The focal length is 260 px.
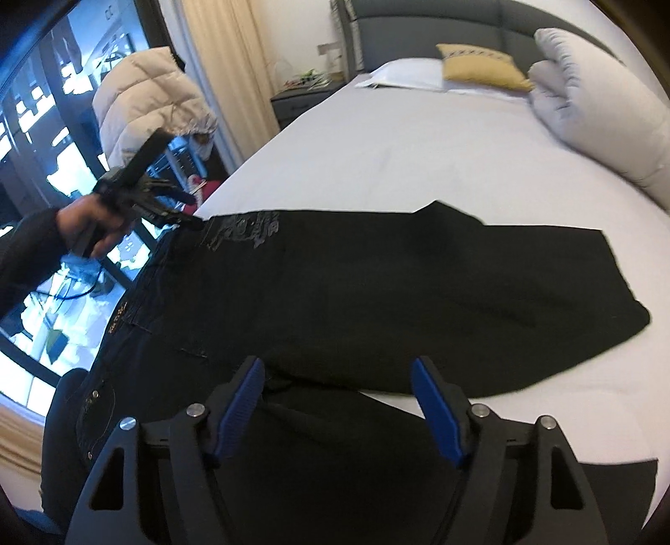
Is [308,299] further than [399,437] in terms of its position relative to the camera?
Yes

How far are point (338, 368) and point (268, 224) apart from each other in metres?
0.226

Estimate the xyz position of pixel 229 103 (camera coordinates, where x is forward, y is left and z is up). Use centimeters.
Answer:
(117.0, 67.4, 116.0)

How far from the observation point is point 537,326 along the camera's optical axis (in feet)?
0.624

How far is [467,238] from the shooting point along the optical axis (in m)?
0.262

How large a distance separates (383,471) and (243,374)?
0.131m

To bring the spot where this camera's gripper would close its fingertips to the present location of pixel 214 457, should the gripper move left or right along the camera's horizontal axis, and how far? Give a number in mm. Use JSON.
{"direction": "left", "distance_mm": 37}

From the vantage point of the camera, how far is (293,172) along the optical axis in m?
0.415

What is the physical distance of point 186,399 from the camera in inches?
7.86

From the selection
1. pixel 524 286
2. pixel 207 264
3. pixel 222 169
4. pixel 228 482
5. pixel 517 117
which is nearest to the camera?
pixel 228 482

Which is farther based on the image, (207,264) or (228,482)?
(207,264)

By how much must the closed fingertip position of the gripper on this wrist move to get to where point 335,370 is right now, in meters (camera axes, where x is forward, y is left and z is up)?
(0.063, 0.003, -0.025)

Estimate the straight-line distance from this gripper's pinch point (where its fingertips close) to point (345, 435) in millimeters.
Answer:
80

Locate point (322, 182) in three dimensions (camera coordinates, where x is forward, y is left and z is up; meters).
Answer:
(0.377, 0.024, 0.168)

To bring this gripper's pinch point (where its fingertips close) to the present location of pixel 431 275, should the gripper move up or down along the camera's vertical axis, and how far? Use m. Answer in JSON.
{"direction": "up", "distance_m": 0.052}

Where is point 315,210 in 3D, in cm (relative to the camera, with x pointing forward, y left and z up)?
(33.1, 3.1, 10.7)

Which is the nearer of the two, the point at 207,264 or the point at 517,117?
the point at 207,264

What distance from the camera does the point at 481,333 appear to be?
200 millimetres

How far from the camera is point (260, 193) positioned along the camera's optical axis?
390 millimetres

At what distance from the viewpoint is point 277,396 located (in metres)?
0.194

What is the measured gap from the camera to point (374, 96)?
2.361 feet

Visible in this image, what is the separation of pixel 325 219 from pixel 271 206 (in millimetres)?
98

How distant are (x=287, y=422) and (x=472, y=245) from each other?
0.836 ft

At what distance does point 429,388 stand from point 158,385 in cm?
26.4

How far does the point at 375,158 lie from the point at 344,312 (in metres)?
0.308

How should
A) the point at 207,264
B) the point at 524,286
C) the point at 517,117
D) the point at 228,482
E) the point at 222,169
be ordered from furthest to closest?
the point at 222,169, the point at 517,117, the point at 207,264, the point at 524,286, the point at 228,482

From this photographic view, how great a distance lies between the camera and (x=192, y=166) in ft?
4.404
